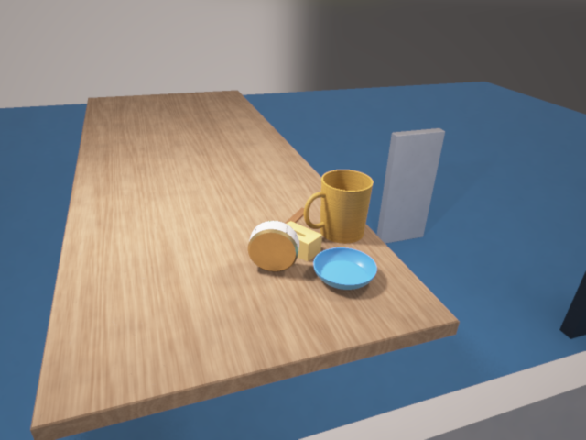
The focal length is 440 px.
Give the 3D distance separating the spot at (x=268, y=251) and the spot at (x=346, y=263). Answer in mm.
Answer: 144 millimeters
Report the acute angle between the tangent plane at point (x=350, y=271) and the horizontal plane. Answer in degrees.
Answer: 0 degrees
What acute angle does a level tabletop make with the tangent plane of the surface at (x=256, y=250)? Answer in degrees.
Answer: 90 degrees
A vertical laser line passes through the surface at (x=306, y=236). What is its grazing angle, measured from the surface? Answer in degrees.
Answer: 86 degrees
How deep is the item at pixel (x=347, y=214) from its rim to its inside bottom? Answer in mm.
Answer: 109 millimeters
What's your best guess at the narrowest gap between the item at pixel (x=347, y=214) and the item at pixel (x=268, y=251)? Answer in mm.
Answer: 70 millimeters
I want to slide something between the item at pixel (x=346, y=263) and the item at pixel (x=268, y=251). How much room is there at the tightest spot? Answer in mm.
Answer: 29 millimeters
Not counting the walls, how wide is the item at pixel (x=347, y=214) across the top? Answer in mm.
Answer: 90 millimeters
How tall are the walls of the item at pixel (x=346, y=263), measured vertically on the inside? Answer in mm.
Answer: 19 millimeters
